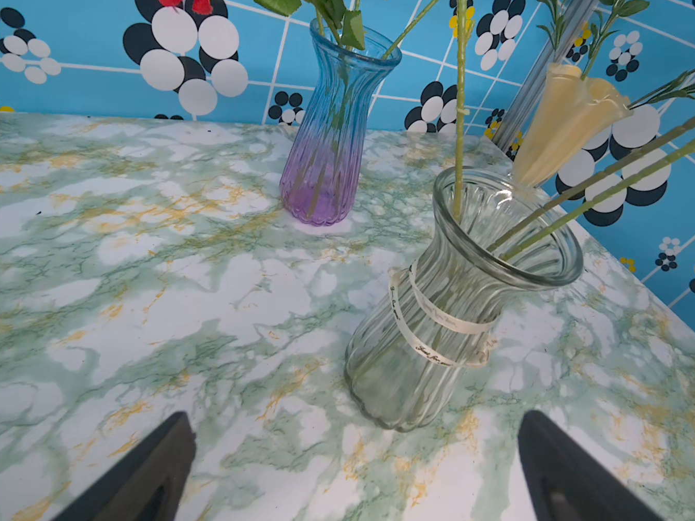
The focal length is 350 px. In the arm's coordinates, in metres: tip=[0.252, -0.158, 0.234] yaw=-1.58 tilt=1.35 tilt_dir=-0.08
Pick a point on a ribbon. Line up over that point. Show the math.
Ribbon: pixel (439, 320)
Where the gripper would land: below the picture
Gap right in the picture ≈ 0.089 m
Gap up in the picture ≈ 0.108 m
Picture right, in the arm's axes = (cos(yaw), sin(yaw)) = (cos(-1.58), sin(-1.58)) = (-0.009, -1.000)
Picture up, in the arm's axes = (-sin(yaw), cos(yaw)) = (1.000, -0.009)
Move = gap right × picture right + gap up × picture up = 0.089 × (-0.009, -1.000) + 0.108 × (1.000, -0.009) = (0.107, -0.090) m
New position = tip + move = (0.252, -0.158) + (0.107, -0.090) = (0.359, -0.248) m
Distance to move = √(0.107² + (-0.090)²) = 0.140 m
Lined up to begin with (within 0.02 m)? 0.140 ≥ 0.02, so no
